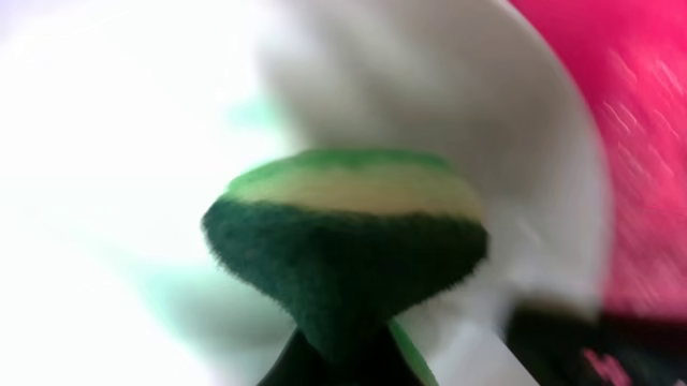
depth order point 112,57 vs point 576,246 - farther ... Point 576,246.
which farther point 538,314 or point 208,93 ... Point 538,314.
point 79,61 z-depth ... 5.8 centimetres.
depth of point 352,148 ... 8.1 centimetres.
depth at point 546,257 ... 11.5 centimetres.
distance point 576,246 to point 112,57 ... 13.7 centimetres.
